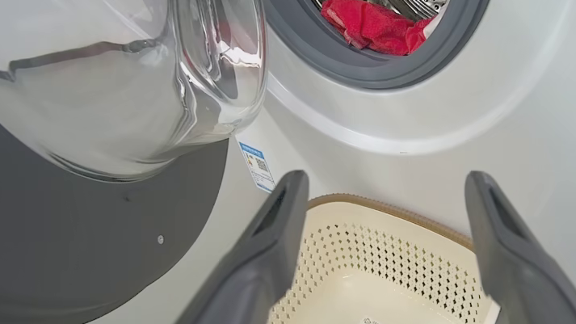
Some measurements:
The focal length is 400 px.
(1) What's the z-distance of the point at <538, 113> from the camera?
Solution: Approximately 300mm.
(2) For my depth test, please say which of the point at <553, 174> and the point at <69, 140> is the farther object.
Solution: The point at <553, 174>, by depth.
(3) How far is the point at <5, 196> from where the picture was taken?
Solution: Roughly 236mm from the viewpoint.
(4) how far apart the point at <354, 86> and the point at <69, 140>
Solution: It comes to 303mm.
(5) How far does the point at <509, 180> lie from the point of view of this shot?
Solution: Depth: 361mm.
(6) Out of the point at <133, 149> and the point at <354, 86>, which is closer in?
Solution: Going with the point at <133, 149>.
